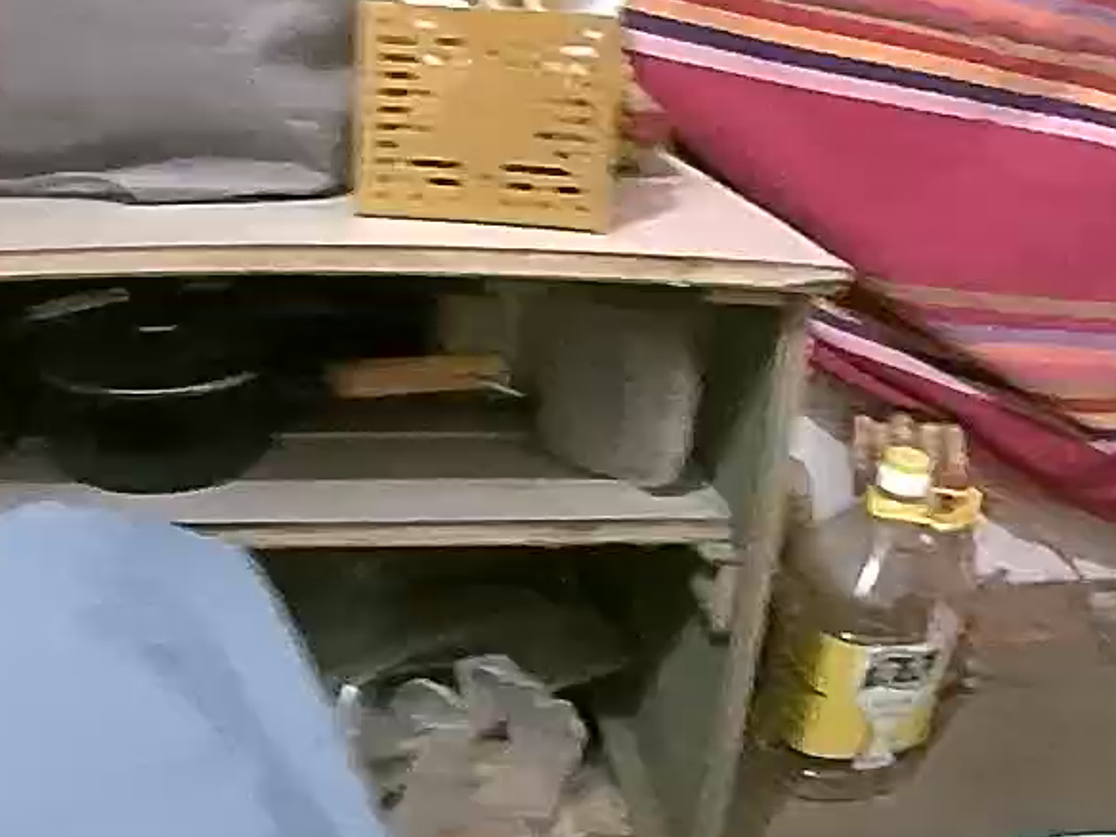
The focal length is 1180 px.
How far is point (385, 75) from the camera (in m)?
0.66
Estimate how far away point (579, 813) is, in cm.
99.8
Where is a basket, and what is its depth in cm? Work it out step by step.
Position in the image: (474, 111)
Opposite edges: (355, 107), (622, 124)
Span in pixels = sqrt((622 - 355)**2 + (124 - 107)**2) = 268 px
True span ~ 15.8 cm
Depth = focal length * true span / span in pixels = 1180 * 15.8 / 268 = 69.6 cm
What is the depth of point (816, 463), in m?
1.21
